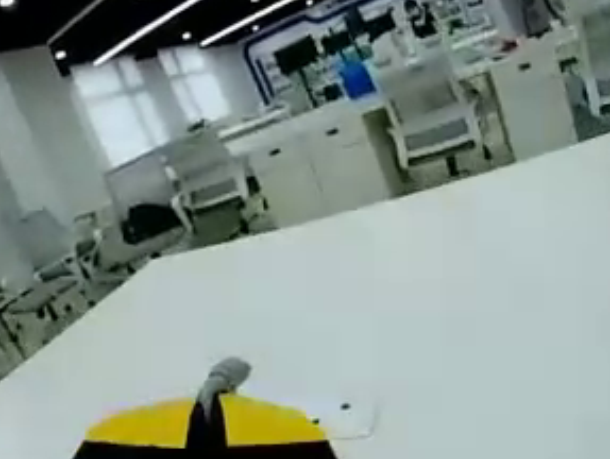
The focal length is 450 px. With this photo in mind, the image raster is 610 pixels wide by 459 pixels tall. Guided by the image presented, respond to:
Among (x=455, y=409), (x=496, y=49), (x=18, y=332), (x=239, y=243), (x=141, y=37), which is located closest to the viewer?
(x=455, y=409)

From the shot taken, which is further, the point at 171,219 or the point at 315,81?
the point at 315,81

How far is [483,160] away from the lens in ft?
8.52

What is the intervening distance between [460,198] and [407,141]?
1777 mm

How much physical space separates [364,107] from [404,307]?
7.257 ft

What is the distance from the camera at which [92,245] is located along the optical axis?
3.48 m

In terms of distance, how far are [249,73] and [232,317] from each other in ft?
19.97

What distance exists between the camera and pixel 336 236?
2.853 feet

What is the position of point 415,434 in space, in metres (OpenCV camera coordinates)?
(0.105, 0.178, 0.359)

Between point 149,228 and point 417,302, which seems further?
point 149,228

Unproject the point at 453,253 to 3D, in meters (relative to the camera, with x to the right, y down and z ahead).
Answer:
(0.218, 0.037, 0.629)

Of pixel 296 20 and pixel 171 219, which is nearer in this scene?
pixel 171 219

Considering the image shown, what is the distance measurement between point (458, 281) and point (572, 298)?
0.545ft

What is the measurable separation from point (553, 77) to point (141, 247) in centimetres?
263.0

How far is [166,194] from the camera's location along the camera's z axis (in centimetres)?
284.1

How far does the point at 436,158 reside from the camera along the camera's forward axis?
8.103 ft

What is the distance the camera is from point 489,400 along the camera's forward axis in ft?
1.18

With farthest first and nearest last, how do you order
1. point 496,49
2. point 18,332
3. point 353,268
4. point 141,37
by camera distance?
point 141,37 → point 18,332 → point 496,49 → point 353,268

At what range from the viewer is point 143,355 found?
67.2 cm

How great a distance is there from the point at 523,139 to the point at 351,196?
1090mm

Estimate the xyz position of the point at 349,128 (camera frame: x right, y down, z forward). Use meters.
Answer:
(0.269, -0.571, 2.547)

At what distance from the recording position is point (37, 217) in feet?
10.38

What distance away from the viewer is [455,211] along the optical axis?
75.4cm
